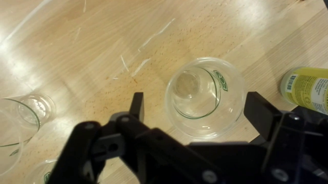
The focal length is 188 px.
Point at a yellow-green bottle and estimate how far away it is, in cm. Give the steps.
Pixel: (306, 88)
Endpoints: (303, 66), (303, 107)
Size in pixels = 107 − 66 = 41 px
Physical size ≈ 6.7 cm
Distance from the camera = focal length × physical size / size in pixels = 188 × 6.7 / 41 = 30.7 cm
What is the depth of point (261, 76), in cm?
33.4
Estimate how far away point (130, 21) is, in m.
0.293
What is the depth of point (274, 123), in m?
0.124
